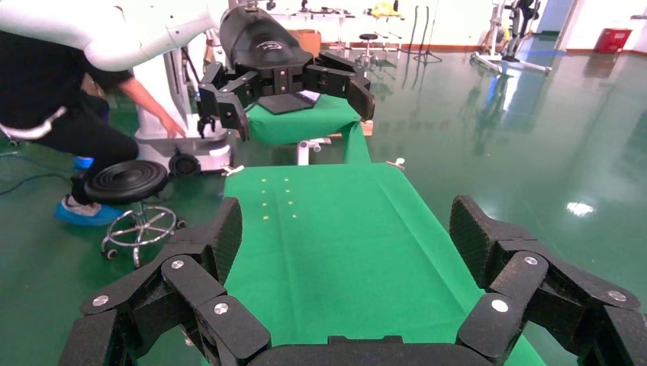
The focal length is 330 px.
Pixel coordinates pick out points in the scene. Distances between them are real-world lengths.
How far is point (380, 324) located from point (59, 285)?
4.330ft

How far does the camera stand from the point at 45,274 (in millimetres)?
1317

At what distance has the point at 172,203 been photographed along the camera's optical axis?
1.709 metres

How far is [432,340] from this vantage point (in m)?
0.576

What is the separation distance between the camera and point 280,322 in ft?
1.964

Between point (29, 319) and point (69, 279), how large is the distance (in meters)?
0.176

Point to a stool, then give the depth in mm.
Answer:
[126,184], 1202 mm

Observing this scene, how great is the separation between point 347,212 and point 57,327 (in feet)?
3.585

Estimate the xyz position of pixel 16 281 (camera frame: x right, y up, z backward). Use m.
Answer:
(-1.207, -0.371, -1.288)

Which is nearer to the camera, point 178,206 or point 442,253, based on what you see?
point 442,253

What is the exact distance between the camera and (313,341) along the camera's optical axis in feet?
1.867

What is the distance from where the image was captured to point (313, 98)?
1637 mm

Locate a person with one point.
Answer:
(69, 121)

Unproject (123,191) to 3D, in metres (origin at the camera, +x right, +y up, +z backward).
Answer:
(-0.714, -0.015, -1.166)

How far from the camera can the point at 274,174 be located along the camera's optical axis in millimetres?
1015

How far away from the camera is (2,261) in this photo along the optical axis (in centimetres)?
137.1

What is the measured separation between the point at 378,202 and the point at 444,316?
361 millimetres

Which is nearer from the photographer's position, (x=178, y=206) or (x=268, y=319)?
(x=268, y=319)

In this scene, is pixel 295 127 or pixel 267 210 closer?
pixel 267 210
